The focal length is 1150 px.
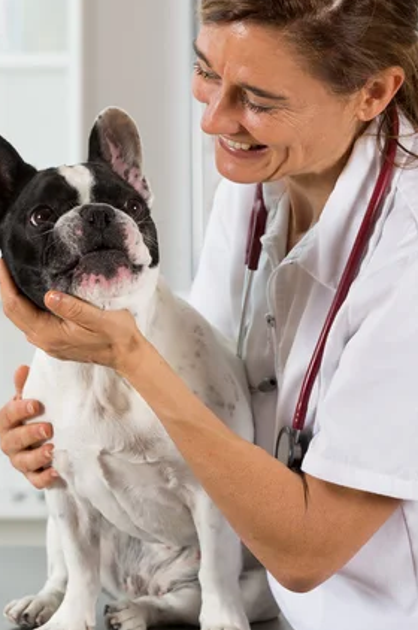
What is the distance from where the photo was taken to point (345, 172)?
121cm

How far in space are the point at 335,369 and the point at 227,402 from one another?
141 millimetres

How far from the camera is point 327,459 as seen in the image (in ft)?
3.54

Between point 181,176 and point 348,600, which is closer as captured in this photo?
point 348,600

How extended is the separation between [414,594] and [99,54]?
1849mm

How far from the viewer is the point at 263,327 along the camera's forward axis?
136 centimetres

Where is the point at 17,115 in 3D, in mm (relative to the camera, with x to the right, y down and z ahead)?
(-444, -462, 2665)

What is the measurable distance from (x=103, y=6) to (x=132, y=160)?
5.13 ft

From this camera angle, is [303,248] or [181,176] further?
[181,176]

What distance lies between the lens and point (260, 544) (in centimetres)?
109

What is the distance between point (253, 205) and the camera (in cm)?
143

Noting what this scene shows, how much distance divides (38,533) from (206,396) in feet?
5.22

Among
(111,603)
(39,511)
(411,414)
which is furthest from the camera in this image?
(39,511)

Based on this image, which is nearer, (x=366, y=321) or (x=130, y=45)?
(x=366, y=321)

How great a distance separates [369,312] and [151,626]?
18.1 inches

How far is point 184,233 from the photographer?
8.93 ft

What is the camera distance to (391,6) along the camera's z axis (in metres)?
1.16

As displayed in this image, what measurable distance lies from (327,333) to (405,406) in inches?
5.1

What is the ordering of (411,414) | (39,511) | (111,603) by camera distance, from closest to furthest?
(411,414) → (111,603) → (39,511)

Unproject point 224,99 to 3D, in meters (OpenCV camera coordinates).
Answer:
(0.02, -0.22, 1.15)

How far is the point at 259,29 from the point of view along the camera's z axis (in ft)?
3.65

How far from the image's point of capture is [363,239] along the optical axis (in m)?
1.17

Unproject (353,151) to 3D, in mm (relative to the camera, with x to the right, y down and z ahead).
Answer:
(154, -174, 1225)
